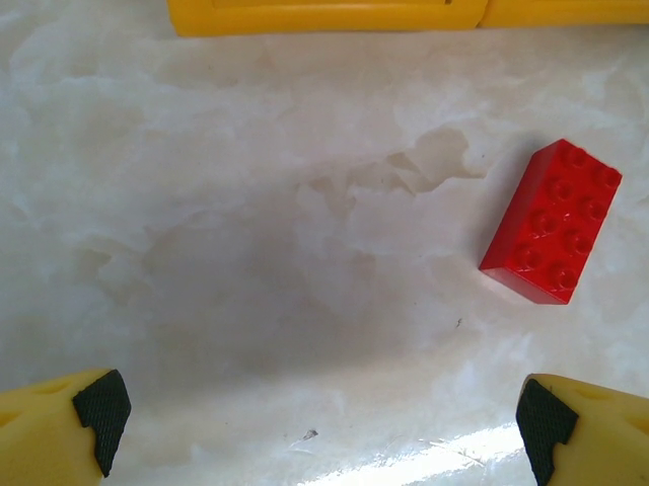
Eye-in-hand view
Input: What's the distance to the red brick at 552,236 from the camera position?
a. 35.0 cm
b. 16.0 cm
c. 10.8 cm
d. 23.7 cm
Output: b
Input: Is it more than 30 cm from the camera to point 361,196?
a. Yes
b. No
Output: b
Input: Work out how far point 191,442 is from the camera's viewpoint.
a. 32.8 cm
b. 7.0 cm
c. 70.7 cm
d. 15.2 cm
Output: d
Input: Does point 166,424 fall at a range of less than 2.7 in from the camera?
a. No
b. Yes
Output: a
